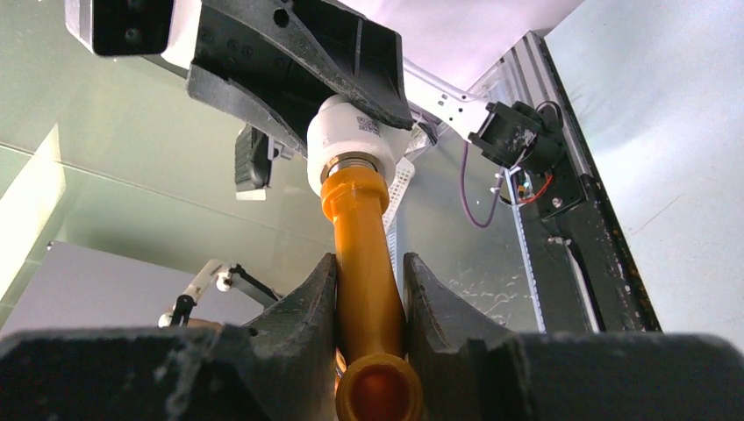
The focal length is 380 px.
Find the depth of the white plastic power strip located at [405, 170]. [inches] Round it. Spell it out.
thirty-seven inches

